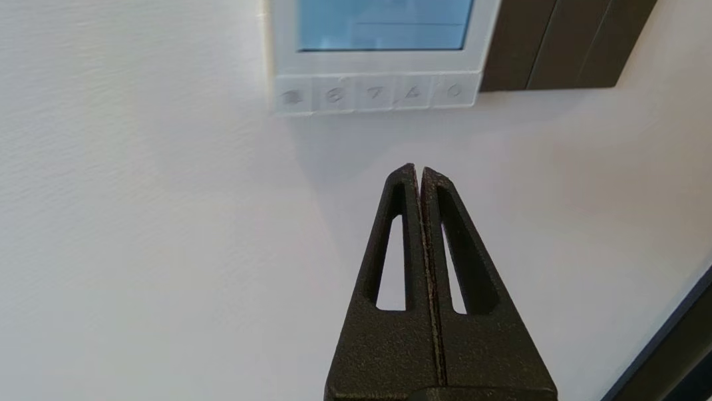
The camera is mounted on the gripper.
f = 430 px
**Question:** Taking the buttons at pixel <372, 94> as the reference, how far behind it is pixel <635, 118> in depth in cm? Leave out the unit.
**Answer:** 7.1

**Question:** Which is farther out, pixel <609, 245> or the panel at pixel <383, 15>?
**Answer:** pixel <609, 245>

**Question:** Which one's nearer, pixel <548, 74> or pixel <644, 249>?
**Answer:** pixel <548, 74>

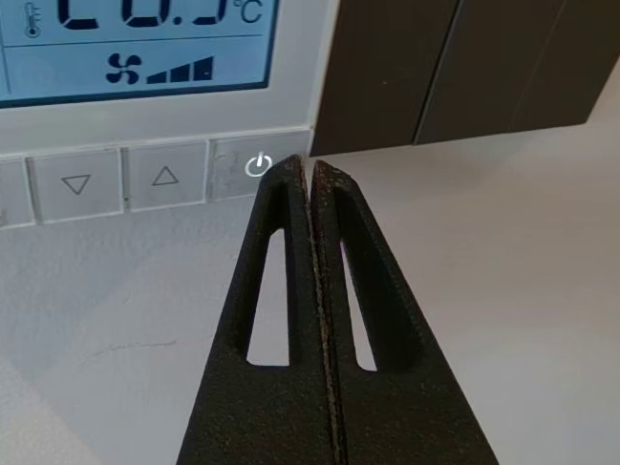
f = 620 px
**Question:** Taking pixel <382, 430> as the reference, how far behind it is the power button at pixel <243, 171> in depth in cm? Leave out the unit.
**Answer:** 4.3

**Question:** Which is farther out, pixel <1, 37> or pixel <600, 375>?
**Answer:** pixel <600, 375>

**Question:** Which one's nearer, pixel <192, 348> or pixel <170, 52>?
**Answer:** pixel <170, 52>

